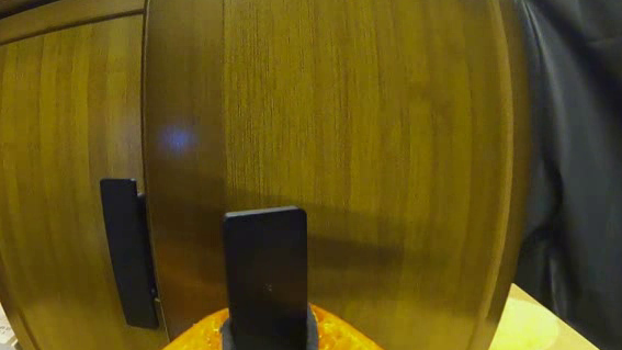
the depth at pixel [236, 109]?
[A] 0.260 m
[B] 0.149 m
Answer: [B]
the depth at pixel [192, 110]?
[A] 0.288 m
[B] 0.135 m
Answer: [B]
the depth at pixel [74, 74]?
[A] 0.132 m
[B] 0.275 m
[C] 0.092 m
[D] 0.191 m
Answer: [D]
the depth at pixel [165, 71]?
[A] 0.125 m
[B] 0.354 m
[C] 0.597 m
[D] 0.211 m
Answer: [A]
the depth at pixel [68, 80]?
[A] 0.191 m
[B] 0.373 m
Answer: [A]
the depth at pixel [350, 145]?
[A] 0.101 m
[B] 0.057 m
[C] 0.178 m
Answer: [C]
